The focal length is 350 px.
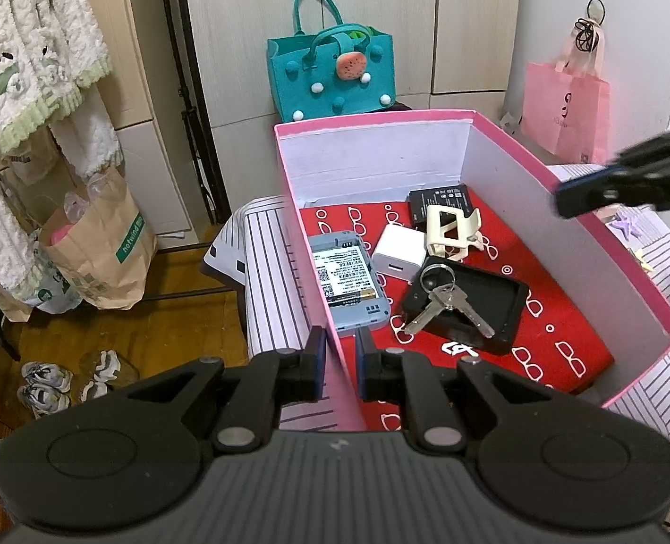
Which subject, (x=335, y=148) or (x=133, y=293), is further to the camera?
(x=133, y=293)

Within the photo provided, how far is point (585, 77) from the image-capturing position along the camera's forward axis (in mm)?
676

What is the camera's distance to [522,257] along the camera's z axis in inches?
11.19

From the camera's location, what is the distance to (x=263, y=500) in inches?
1.71

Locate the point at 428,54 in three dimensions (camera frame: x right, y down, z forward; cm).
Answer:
(29.4, -67.5, 92.1)

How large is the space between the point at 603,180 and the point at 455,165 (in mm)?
230

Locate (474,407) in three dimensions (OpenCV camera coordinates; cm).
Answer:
(3.2, 3.2, 7.3)

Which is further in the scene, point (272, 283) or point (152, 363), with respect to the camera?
point (152, 363)

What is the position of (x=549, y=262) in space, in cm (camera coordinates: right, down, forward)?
(18.4, -0.6, 26.3)

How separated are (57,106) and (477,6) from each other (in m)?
1.220

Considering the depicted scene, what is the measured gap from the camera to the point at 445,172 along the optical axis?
0.365 meters

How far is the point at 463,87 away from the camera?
1043mm

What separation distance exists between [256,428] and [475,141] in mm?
351

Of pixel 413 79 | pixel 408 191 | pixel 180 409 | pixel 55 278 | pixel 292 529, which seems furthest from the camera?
pixel 413 79

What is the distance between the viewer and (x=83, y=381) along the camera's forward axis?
0.865 meters

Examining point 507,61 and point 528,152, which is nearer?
point 528,152

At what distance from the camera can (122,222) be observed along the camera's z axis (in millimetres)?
875

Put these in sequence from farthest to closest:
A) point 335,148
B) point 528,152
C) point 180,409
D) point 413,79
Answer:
point 413,79 → point 335,148 → point 528,152 → point 180,409

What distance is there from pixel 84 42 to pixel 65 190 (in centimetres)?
55.3

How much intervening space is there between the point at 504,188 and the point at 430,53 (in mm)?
872

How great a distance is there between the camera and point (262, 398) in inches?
2.97

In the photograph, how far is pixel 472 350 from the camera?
0.240 m

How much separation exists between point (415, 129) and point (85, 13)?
34.34 inches
